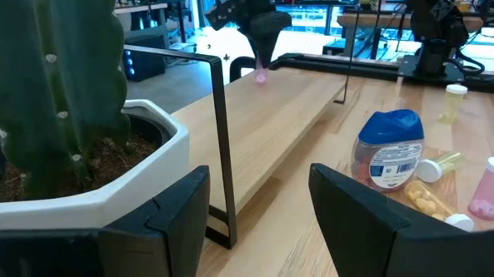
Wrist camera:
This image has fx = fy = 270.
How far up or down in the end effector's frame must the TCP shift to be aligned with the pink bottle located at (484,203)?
11 cm down
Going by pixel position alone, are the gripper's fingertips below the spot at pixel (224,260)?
no
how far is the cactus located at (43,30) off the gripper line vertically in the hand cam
6 cm up
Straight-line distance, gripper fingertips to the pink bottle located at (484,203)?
30 cm
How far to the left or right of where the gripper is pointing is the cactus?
9 cm to the left
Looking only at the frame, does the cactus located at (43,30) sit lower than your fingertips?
no
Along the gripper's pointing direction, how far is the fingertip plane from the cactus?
2 cm
